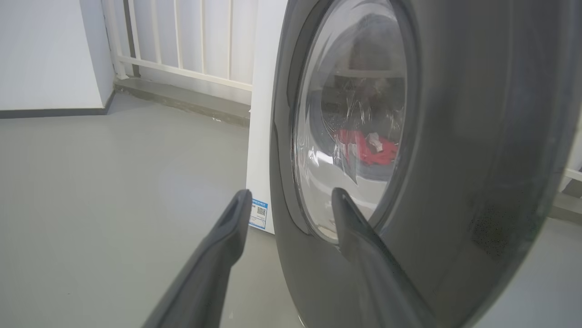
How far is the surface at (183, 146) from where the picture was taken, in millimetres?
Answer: I'd estimate 1180 mm.
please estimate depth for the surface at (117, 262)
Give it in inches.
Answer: Somewhere near 23.1 in.
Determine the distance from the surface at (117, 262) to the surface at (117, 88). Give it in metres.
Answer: Looks like 1.591 m.
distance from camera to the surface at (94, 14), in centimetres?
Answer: About 122.9 cm from the camera.
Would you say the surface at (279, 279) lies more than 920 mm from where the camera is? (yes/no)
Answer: No.
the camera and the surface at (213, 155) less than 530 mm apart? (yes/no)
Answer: No.
